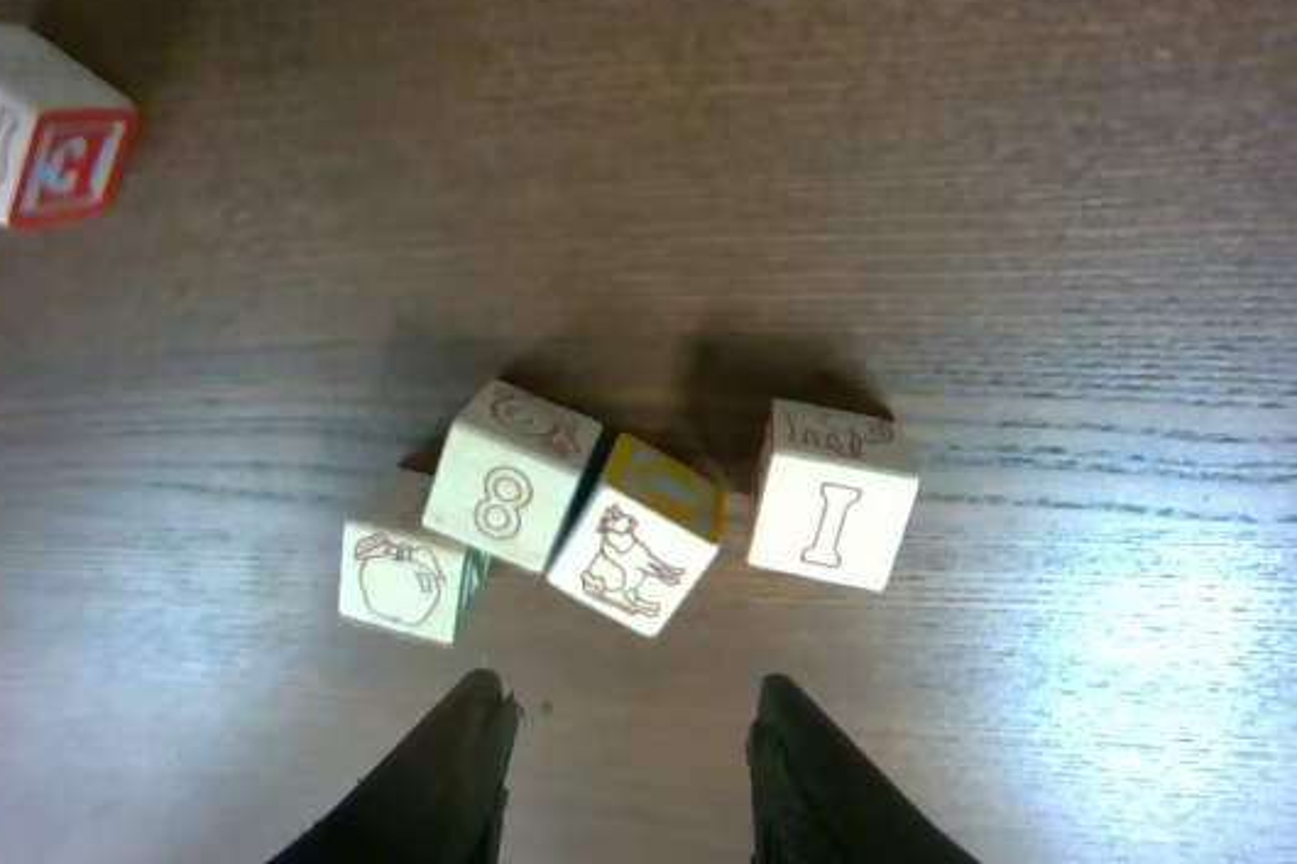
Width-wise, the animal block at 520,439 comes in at 0.030 metres.
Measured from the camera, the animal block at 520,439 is 0.176 metres away.
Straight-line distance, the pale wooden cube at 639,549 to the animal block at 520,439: 0.036 metres.
